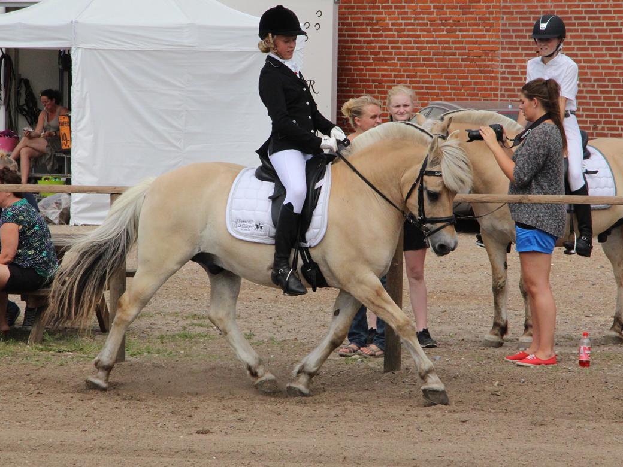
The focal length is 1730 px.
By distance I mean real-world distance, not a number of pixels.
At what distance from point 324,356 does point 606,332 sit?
16.5 feet

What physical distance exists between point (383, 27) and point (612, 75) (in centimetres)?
489

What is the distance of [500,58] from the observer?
32.6 meters

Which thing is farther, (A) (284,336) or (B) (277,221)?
(A) (284,336)

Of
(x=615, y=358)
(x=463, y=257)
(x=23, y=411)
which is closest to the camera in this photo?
(x=23, y=411)

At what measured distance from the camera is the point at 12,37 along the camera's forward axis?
25353mm

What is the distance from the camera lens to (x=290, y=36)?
37.8 feet

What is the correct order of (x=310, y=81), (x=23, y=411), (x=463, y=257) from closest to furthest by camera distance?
(x=23, y=411) → (x=463, y=257) → (x=310, y=81)

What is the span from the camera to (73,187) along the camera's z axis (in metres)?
12.9

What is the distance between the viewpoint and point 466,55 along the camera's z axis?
108 ft

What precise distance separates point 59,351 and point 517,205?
160 inches

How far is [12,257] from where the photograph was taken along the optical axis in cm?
1410

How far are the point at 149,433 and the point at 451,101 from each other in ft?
78.2

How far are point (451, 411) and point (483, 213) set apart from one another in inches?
167

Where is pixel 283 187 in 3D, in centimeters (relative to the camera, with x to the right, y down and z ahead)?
(-18, -31, 1140)

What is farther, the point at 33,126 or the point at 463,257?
the point at 33,126

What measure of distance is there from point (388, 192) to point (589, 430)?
2.17m

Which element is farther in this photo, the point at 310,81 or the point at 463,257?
the point at 310,81

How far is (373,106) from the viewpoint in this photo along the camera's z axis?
13667 millimetres

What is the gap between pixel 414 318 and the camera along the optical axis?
1568 cm

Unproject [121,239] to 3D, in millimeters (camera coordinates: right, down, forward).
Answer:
(-1347, 45, 12267)

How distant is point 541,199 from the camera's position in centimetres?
1195

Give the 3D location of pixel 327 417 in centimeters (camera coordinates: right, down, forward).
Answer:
(10, 113, 1062)
